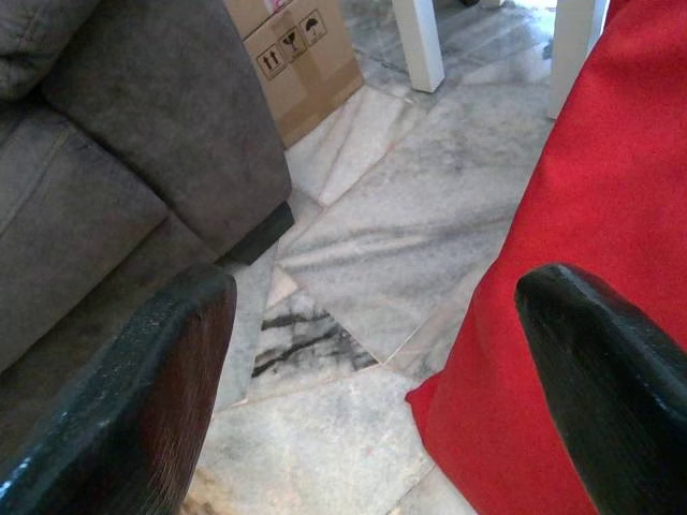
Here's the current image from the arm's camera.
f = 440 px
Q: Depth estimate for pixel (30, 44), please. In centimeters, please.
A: Somewhere near 39.6 centimeters.
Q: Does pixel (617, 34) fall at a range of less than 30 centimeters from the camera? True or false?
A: true
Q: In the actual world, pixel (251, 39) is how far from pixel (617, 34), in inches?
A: Close to 26.1 inches.
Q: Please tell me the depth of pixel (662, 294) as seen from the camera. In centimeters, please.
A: That's 24.1 centimeters.
